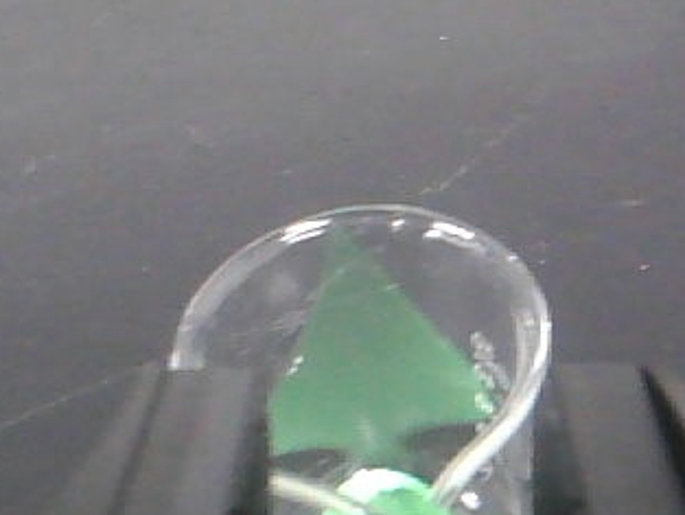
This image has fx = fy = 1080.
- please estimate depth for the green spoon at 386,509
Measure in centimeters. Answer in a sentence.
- In this image, the depth of the green spoon at 386,509 is roughly 18.2 centimeters.
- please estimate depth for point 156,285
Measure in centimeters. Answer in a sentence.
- In this image, the depth of point 156,285 is roughly 24.1 centimeters.
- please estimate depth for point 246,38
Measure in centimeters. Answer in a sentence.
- In this image, the depth of point 246,38 is roughly 31.0 centimeters.
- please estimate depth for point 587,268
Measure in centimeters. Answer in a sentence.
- In this image, the depth of point 587,268 is roughly 22.8 centimeters.
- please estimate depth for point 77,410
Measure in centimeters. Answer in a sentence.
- In this image, the depth of point 77,410 is roughly 21.9 centimeters.
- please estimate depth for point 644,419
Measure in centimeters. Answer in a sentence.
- In this image, the depth of point 644,419 is roughly 9.9 centimeters.
